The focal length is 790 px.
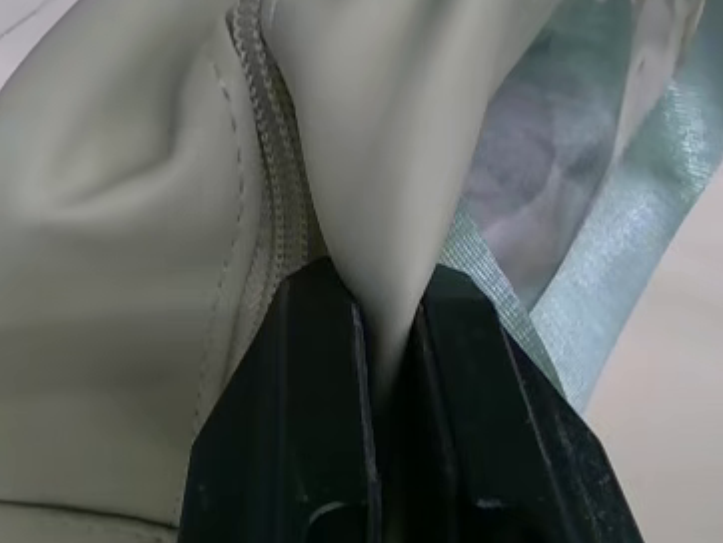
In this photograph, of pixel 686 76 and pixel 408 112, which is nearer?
pixel 408 112

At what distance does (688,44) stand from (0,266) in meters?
0.174

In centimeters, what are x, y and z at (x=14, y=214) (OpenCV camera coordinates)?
(-4.4, -0.7, 9.6)

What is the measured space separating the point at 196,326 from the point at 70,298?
0.017 meters

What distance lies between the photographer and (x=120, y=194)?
95 millimetres

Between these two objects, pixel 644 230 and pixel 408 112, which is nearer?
pixel 408 112

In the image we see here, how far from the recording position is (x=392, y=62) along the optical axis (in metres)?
0.088

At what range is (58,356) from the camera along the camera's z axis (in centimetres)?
10.2

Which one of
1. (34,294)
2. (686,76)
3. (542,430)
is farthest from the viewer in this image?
(686,76)

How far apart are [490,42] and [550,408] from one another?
1.84 inches

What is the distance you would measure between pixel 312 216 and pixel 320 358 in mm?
25

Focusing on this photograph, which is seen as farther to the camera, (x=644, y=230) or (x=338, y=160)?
(x=644, y=230)

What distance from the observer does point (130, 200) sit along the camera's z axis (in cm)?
9.5

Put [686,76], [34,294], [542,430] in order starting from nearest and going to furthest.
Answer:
[542,430] → [34,294] → [686,76]

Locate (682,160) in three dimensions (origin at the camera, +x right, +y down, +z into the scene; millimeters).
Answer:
(85, -30, 214)

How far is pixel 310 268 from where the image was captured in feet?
0.271

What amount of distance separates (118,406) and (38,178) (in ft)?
0.106

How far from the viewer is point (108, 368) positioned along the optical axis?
0.102m

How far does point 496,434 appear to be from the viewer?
0.215 ft

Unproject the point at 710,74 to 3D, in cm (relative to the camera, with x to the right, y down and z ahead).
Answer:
(9.0, -5.1, 20.6)

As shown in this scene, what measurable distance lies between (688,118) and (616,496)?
0.168 m

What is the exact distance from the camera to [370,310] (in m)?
0.078

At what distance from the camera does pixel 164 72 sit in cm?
10.4
